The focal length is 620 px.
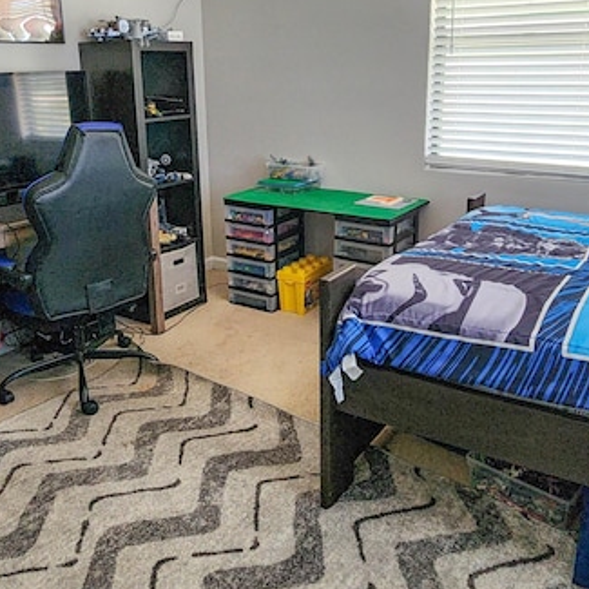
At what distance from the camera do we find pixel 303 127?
3.62 metres

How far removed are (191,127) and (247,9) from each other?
88 cm

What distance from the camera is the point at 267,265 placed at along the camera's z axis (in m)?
3.52

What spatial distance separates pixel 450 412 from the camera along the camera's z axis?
1.70 meters

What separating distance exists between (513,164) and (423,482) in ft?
5.70

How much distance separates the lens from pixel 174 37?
3.41 m

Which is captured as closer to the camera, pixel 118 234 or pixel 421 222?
pixel 118 234

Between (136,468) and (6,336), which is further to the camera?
(6,336)

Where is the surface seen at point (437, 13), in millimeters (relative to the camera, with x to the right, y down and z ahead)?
(737, -1453, 3052)

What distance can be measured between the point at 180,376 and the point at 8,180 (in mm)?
1173

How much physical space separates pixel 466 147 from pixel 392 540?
2.08m

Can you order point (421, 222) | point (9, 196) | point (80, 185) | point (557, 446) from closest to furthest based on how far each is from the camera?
point (557, 446)
point (80, 185)
point (9, 196)
point (421, 222)

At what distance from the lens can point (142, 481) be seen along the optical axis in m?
2.17

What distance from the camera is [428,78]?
315 centimetres

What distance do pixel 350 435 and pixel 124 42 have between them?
2164 millimetres

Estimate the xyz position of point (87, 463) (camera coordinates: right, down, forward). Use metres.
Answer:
(-0.74, 0.59, 2.27)

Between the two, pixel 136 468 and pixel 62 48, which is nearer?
pixel 136 468

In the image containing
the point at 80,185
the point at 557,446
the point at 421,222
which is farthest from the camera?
the point at 421,222

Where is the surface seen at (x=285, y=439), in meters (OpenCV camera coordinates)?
(-0.03, 0.53, 2.37)

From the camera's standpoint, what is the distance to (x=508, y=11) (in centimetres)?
287

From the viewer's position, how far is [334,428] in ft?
6.30

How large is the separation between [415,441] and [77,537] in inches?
46.9

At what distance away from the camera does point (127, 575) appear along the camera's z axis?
1.79 meters
